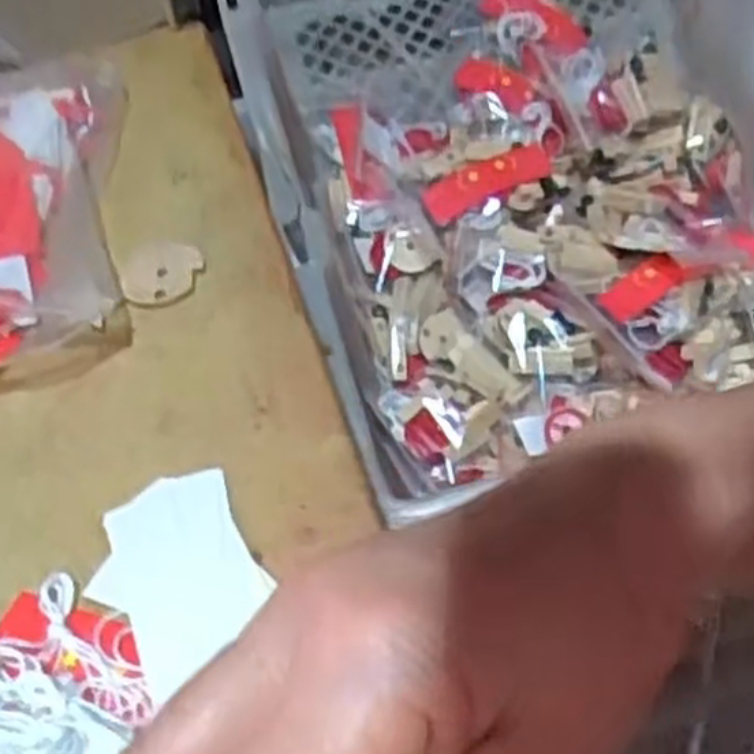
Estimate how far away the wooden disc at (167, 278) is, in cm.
48.9
